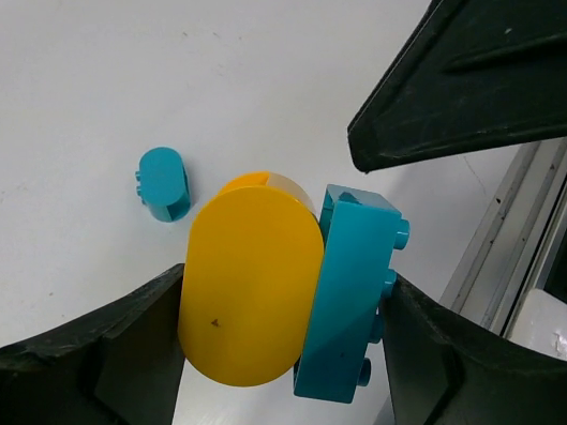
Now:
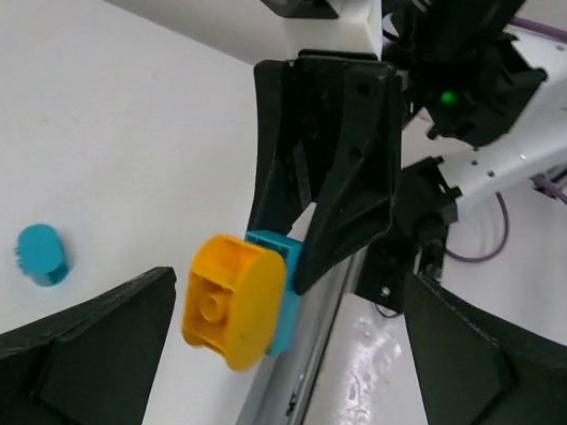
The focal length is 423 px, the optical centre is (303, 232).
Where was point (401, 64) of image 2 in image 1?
out of view
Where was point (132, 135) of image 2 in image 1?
[277, 57]
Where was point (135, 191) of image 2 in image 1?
[275, 122]
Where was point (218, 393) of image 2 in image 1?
hidden
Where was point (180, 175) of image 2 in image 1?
[329, 107]
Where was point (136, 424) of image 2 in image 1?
on the gripper
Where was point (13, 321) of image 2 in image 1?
[127, 258]
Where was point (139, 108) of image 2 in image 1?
[288, 26]
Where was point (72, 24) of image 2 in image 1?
out of view
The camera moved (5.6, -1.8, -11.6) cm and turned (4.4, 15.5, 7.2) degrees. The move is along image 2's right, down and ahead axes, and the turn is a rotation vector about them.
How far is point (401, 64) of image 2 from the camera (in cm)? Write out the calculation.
Match in image 1: out of view, so can't triangulate
Depth by eye ≈ 28.4 cm
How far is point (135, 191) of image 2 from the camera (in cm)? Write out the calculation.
Match in image 1: (275, 122)
Lens distortion: small
Corrected for the turn = (275, 122) rotated by (-4.4, -15.5, -7.2) degrees = (144, 163)
Parallax in y = 163 - 191 = -28 px
Pixels from centre = 163 - 232 = -69 px
Depth = (focal length * move down - pixels from centre * move ahead) / parallax = (423 * (-1.8) - (-69) * (-11.6)) / (-28) = (-761.4 - 800.4) / (-28) = -1561.8 / (-28) = 55.8 cm
